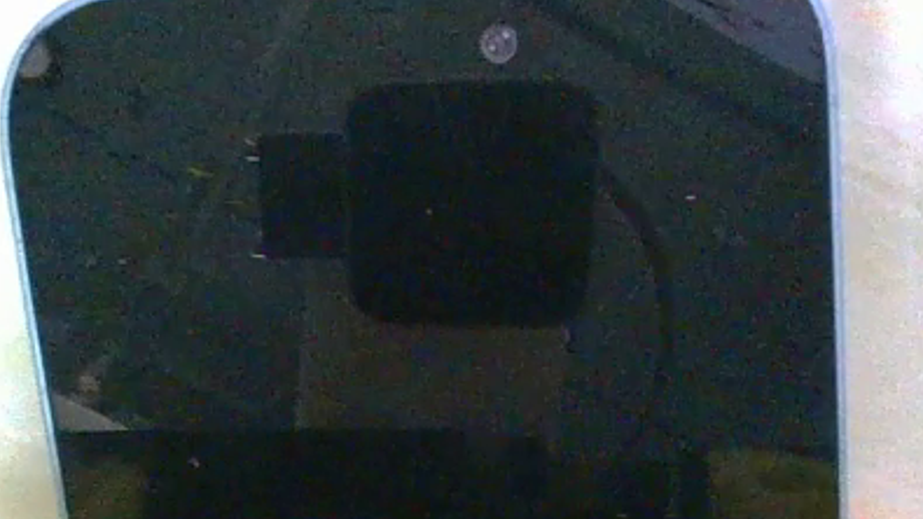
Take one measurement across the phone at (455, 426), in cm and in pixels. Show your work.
Actual size: about 7.7 cm
Opposite edges: (52, 434), (835, 419)
Apparent size = sqrt((835 - 52)^2 + (434 - 419)^2) = 783 px
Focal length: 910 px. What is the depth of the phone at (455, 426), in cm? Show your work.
Distance from the camera = focal length * actual size / apparent size = 910 * 7.7 / 783 = 8.9 cm
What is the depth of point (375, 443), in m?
0.090
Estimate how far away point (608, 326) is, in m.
0.088
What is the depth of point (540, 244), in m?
0.087
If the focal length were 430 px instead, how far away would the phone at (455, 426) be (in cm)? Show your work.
Distance from the camera = focal length * actual size / apparent size = 430 * 7.7 / 783 = 4.2 cm
